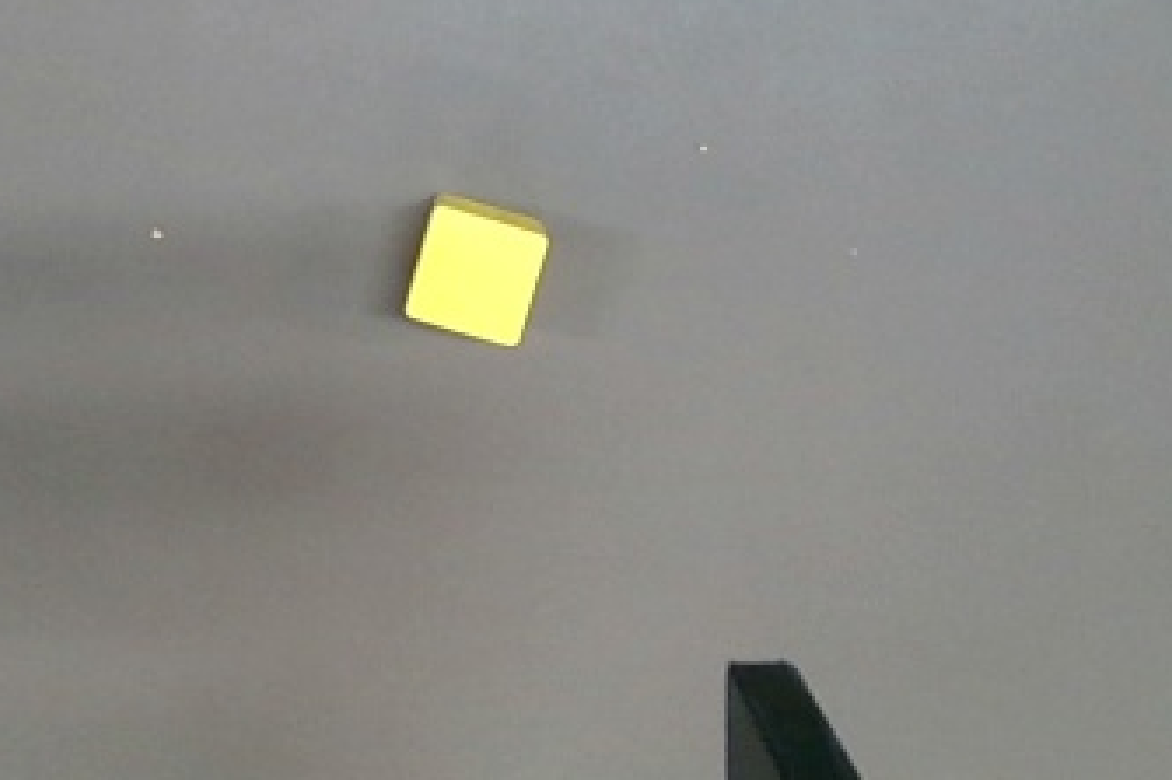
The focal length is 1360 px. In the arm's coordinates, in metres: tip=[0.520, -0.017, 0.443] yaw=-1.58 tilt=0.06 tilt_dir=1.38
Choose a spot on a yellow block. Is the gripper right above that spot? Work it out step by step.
Yellow block: at (484, 253)
Going straight down, the gripper lands at: (440, 241)
Gap right in the picture: about 0.018 m
Gap up in the picture: about -0.005 m
Picture right, in the arm's axes = (cos(yaw), sin(yaw)) = (cos(-1.58), sin(-1.58)) = (-0.009, -1.000)
Picture up, in the arm's axes = (-sin(yaw), cos(yaw)) = (1.000, -0.009)
Move = gap right * picture right + gap up * picture up = 0.018 * (-0.009, -1.000) + (-0.005) * (1.000, -0.009) = (-0.005, -0.018) m
New position = tip + move = (0.520, -0.017) + (-0.005, -0.018) = (0.515, -0.035) m
Distance to move = sqrt((-0.005)^2 + (-0.018)^2) = 0.019 m
Lined up (within 0.02 m)? 0.019 < 0.02, so yes
